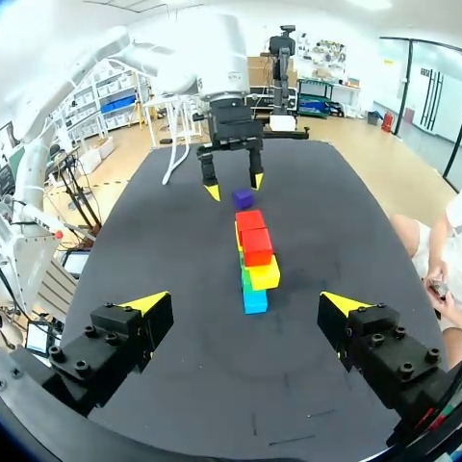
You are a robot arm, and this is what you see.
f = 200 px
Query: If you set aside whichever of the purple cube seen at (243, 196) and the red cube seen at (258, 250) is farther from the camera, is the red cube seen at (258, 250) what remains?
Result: yes
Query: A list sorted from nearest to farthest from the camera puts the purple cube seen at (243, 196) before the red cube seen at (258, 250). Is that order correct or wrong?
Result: wrong
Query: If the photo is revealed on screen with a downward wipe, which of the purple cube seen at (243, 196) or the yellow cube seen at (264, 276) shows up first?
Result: the purple cube
